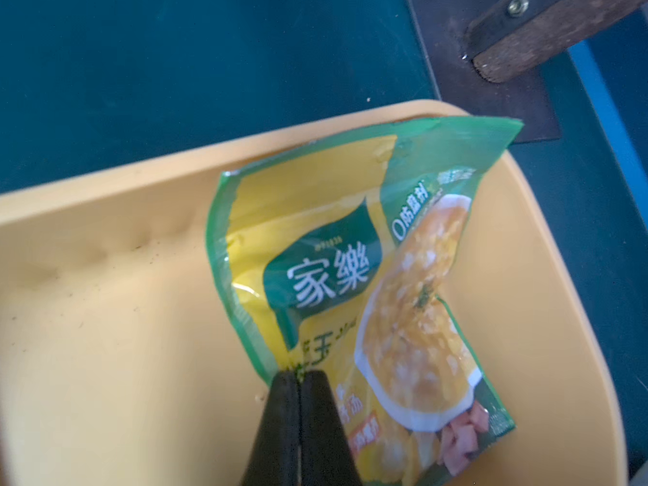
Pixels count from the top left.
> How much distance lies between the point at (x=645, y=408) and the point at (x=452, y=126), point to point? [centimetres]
~32.6 cm
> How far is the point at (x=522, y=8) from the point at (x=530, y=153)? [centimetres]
~10.9 cm
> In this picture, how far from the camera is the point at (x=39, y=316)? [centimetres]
~10.6 cm
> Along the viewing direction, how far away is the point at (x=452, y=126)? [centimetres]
~11.5 cm
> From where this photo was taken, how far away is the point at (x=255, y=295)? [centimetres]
~9.0 cm
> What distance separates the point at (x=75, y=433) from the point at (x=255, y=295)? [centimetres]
~8.3 cm
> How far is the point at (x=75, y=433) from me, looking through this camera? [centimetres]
~10.7 cm
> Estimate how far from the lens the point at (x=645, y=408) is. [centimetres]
~30.5 cm
